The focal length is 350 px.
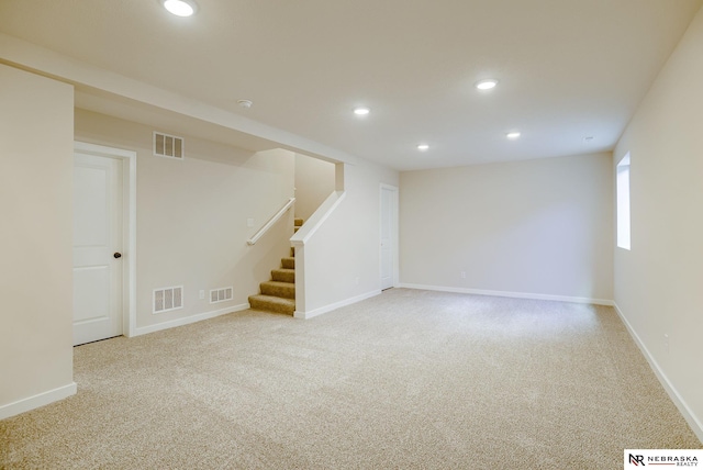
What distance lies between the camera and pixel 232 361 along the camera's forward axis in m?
3.16

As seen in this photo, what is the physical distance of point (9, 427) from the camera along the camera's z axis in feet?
6.95

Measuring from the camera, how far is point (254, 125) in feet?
12.8

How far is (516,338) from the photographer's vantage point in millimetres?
3822

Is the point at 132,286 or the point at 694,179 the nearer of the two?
the point at 694,179

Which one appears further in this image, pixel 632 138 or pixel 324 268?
pixel 324 268

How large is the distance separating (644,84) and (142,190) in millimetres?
4978

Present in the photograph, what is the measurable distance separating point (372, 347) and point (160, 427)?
1.99 meters

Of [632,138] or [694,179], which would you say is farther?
[632,138]

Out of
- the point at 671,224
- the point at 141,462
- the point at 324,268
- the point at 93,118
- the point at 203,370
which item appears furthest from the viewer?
the point at 324,268

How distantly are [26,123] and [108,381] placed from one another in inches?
76.7

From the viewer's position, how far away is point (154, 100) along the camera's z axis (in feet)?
9.71

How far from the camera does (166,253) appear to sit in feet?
14.0

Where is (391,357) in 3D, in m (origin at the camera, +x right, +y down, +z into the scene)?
(0.37, 1.14, 3.29)

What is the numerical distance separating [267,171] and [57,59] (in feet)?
10.7

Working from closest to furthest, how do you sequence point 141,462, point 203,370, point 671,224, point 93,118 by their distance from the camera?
1. point 141,462
2. point 671,224
3. point 203,370
4. point 93,118

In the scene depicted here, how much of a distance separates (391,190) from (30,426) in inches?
236

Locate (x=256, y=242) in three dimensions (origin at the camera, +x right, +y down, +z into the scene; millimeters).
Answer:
(-1453, 109, 5383)

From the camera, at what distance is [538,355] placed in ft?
10.9

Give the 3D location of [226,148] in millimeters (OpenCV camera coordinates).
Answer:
(-1739, -1203, 4910)

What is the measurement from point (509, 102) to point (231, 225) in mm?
3788

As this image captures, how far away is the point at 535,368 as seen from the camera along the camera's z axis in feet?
9.87

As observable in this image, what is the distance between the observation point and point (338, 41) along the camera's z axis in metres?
2.27
